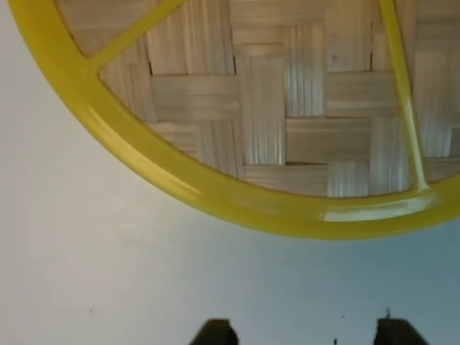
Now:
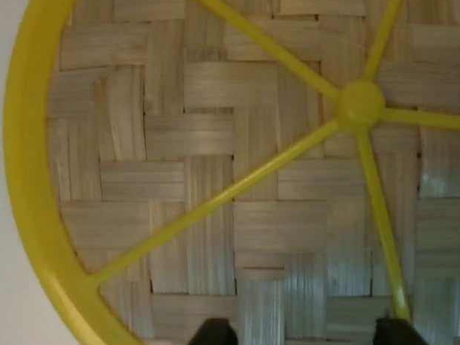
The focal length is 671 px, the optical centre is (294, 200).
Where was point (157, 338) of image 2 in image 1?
[160, 121]
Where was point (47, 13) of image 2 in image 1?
out of view
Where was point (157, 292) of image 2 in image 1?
[156, 74]
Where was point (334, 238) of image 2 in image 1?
[333, 10]
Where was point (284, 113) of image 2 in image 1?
out of view
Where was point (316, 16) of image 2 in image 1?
out of view
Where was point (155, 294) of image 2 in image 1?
[155, 76]
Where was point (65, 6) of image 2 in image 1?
out of view
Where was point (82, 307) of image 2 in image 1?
[82, 90]
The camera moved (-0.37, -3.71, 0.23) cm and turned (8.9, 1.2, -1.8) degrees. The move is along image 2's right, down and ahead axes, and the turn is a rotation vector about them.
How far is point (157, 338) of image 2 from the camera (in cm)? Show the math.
In image 1: (160, 121)
Lens distortion: small
With the camera's turn undone = (160, 121) rotated by (-8.9, -1.2, 1.8) degrees = (147, 221)
Shift in y = 221 - 338 = -117 px
Pixels from centre = 221 - 200 = 21 px
Depth = (focal length × move down - pixels from centre × move ahead) / shift = (671 × (-3.71) - 21 × 0.23) / (-117) = (-2489.41 - 4.83) / (-117) = -2494.24 / (-117) = 21.3 cm
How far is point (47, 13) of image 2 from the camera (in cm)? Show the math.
In image 1: out of view, so can't triangulate
Depth by eye ≈ 22.3 cm
